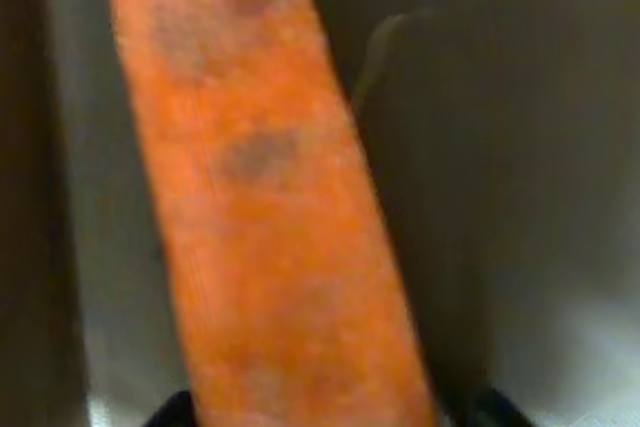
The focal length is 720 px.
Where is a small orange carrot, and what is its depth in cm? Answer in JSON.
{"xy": [294, 319], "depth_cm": 7.8}
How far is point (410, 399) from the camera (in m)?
0.081
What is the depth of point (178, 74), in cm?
7.8
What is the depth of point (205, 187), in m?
0.079
